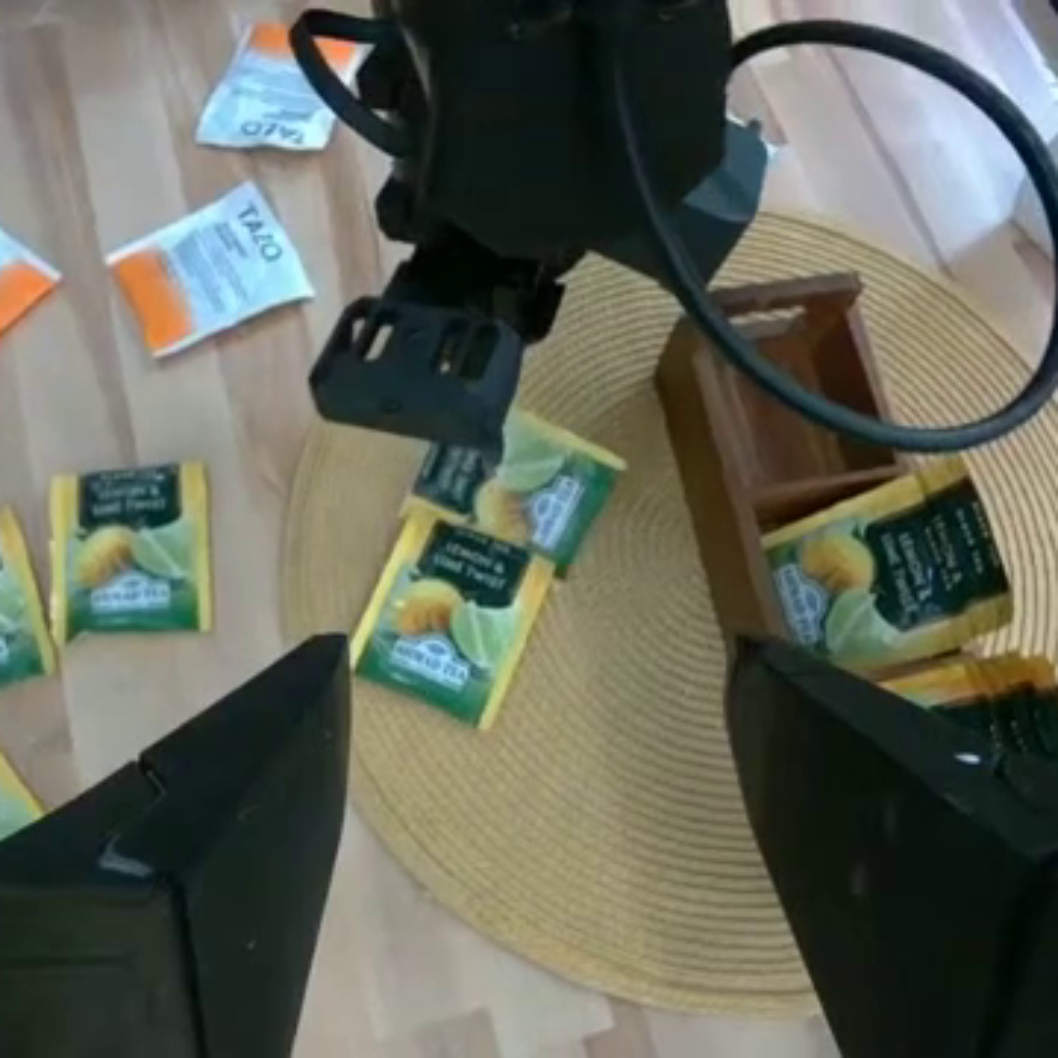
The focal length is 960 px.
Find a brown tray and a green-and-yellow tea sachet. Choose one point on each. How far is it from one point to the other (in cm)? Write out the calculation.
Brown tray: at (771, 468), depth ≈ 40.9 cm
Green-and-yellow tea sachet: at (445, 630), depth ≈ 39.5 cm
Offset across the image ≈ 15.4 cm
Depth offset = 40.9 − 39.5 = 1.4 cm
Distance = √(offset across the image² + depth offset²) = √(15.4² + 1.4²) = 15.5 cm
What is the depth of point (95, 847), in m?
0.061
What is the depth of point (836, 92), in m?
0.507
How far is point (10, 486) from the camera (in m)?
0.414
